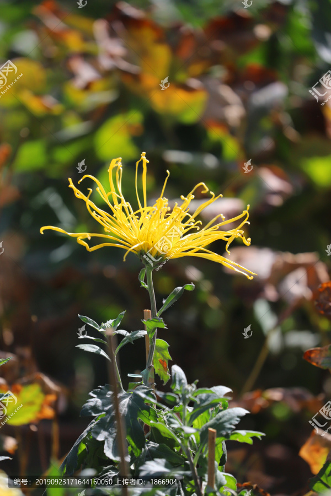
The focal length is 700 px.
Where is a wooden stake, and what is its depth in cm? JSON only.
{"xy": [211, 457], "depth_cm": 44.1}
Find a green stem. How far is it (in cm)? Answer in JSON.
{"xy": [153, 314], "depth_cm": 51.3}
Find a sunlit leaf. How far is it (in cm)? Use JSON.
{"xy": [161, 360], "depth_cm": 51.1}
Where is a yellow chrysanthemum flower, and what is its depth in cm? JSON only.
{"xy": [156, 224], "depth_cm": 52.3}
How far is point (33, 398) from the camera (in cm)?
61.4
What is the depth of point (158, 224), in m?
0.524
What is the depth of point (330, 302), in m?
0.597
